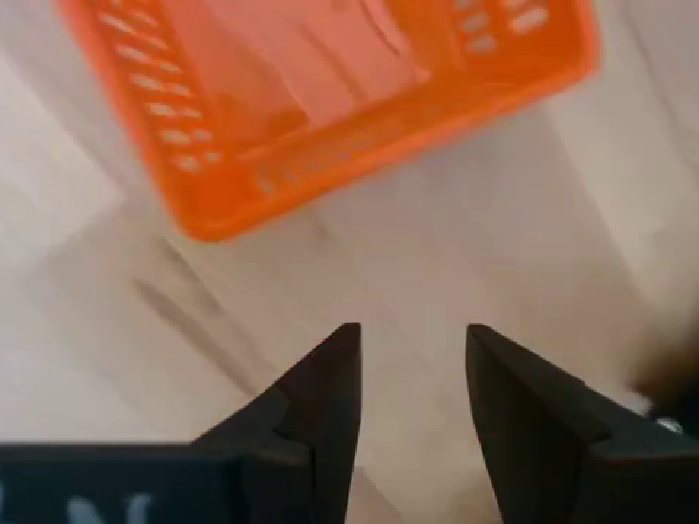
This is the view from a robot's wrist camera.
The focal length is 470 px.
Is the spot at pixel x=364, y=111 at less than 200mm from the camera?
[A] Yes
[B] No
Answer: A
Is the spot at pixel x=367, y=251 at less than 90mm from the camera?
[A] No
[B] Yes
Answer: A
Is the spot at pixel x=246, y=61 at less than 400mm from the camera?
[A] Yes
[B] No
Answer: A
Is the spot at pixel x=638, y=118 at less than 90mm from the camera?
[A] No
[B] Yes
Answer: A
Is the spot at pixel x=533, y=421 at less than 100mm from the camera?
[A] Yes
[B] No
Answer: A
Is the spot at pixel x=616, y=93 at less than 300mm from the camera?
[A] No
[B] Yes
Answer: B
